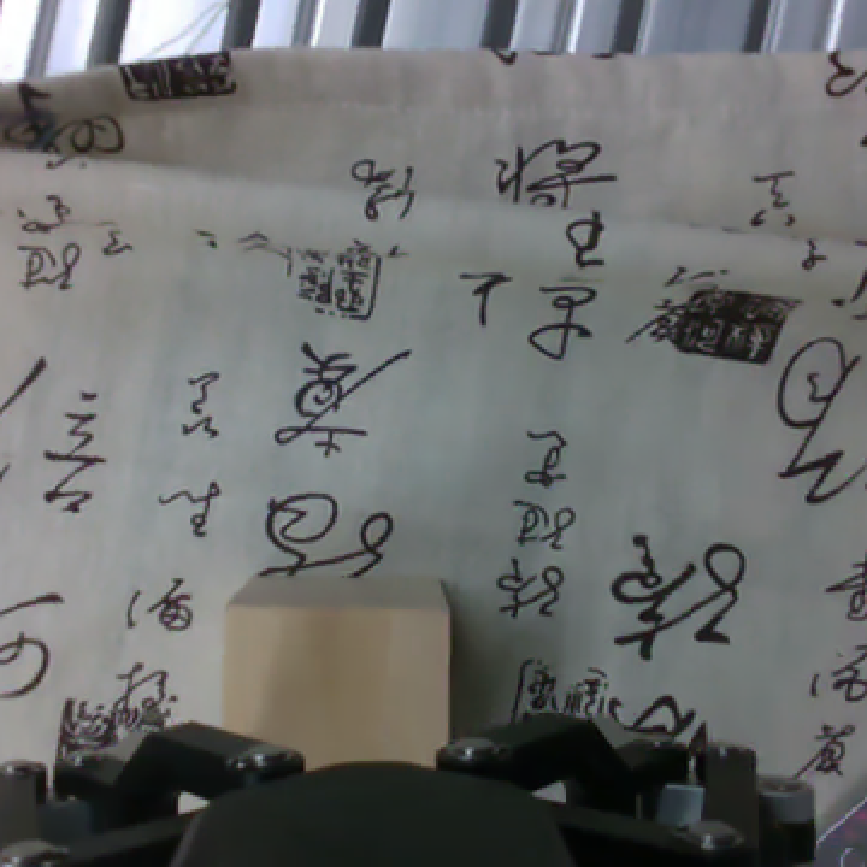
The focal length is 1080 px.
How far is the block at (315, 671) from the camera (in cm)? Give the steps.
Actual span ≈ 5.7 cm
Endpoints: (225, 671), (449, 671)
Span in the image = 449 - 225 = 224 px
Depth = focal length · actual span / span in the image = 1080 · 5.7 / 224 = 27.5 cm
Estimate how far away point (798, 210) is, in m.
0.337
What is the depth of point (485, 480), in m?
0.337
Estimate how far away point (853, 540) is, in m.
0.335
